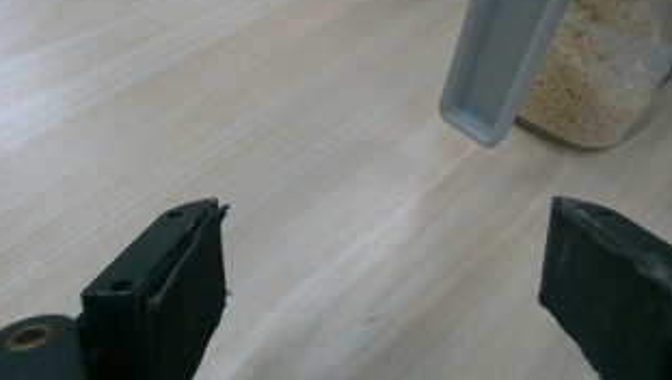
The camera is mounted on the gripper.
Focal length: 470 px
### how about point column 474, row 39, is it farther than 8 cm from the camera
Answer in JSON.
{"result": true}

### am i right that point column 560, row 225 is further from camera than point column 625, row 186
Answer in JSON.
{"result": false}

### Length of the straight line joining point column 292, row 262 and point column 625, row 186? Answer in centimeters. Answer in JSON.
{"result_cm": 12}

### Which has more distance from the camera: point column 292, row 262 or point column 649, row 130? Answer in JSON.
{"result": "point column 649, row 130"}

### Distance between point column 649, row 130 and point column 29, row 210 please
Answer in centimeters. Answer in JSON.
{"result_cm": 22}

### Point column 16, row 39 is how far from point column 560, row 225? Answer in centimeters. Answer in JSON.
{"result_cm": 22}

